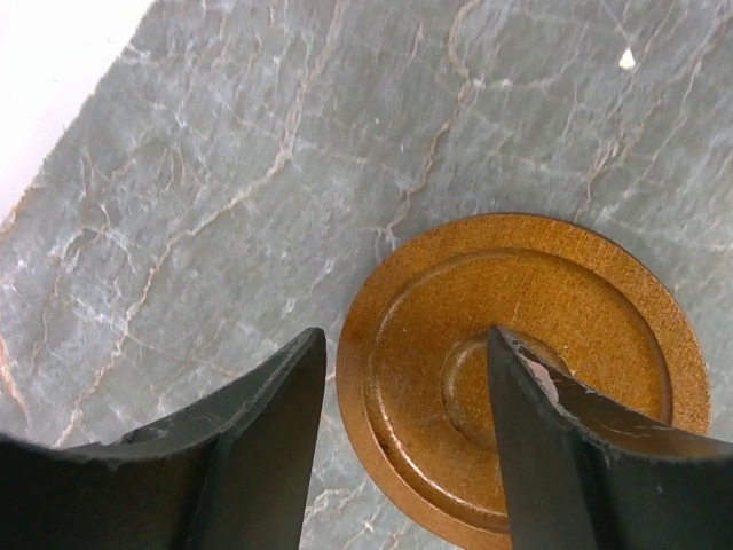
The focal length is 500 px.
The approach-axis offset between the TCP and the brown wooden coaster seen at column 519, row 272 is 1.1 centimetres.
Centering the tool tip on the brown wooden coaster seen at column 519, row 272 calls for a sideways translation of 3.3 centimetres right.
